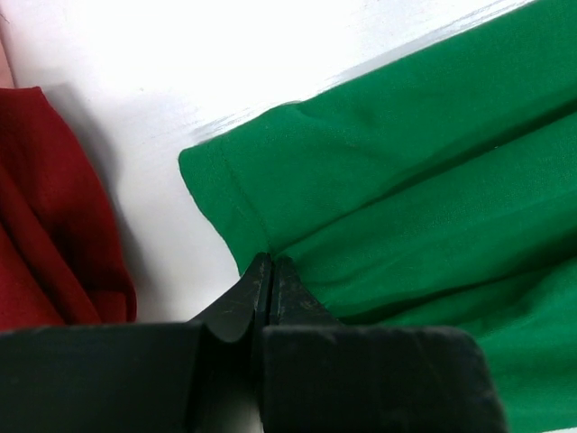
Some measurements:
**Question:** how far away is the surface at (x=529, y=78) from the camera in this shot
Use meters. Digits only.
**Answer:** 0.125

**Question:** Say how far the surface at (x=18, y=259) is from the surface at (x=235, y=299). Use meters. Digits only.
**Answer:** 0.097

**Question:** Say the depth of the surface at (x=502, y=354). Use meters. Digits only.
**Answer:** 0.163

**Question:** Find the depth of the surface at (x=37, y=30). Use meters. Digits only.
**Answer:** 0.149

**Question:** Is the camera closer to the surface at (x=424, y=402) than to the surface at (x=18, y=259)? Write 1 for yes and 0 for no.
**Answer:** 1

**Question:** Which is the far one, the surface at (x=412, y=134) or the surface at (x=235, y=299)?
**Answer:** surface at (x=412, y=134)

